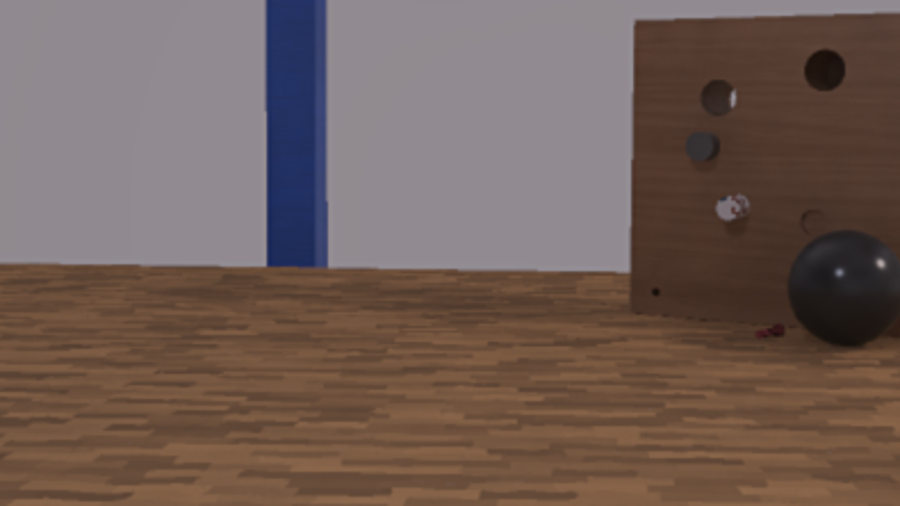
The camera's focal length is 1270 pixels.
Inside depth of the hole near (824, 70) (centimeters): 5.1
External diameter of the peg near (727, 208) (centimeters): 1.5
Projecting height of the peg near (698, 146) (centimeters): 1.4
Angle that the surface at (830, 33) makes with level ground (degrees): 90
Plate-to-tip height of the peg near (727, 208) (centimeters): 2.0
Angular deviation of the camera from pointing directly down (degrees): 84
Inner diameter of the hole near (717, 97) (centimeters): 2.3
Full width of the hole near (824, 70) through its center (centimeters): 2.6
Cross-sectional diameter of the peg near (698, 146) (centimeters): 1.9
